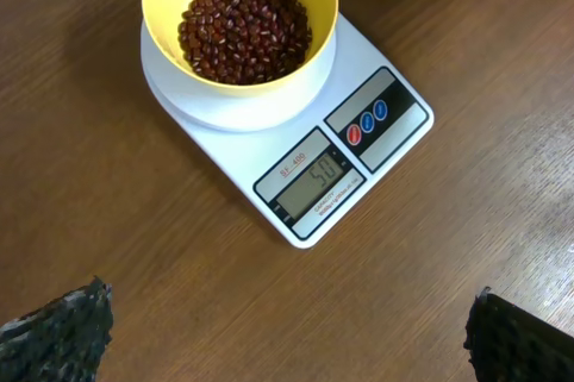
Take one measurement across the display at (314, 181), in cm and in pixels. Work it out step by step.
Actual span ≈ 5.2 cm
Edge pixels: (285, 210), (334, 162)
Span in pixels = √((334 - 285)² + (210 - 162)²) = 69 px
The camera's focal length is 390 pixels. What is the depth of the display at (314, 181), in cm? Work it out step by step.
Depth = focal length · actual span / span in pixels = 390 · 5.2 / 69 = 29.4 cm
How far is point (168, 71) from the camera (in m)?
0.28
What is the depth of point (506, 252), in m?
0.31
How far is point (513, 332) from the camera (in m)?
0.08
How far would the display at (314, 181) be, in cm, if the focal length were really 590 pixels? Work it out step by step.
Depth = focal length · actual span / span in pixels = 590 · 5.2 / 69 = 44.5 cm
